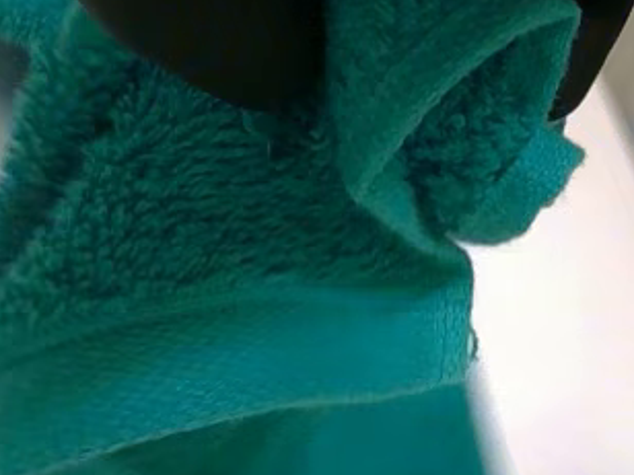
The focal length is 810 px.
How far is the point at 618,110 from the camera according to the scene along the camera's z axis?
2.288 feet

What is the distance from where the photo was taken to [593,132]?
638mm

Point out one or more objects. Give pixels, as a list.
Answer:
- towel (235, 295)

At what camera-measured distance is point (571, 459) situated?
16.81 inches

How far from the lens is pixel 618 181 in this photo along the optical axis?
637mm

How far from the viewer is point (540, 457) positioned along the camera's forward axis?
409 millimetres

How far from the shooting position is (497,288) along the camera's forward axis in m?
0.443

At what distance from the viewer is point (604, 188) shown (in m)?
0.609
